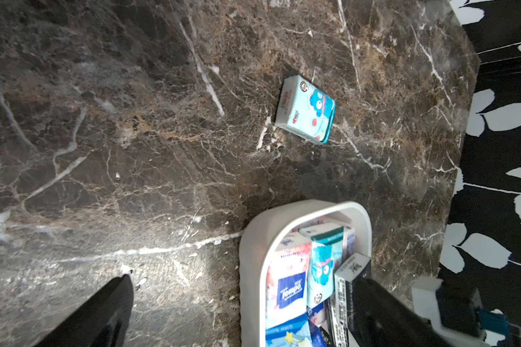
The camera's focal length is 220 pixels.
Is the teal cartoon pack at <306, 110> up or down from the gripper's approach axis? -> Up
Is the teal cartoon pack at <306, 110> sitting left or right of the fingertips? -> Right
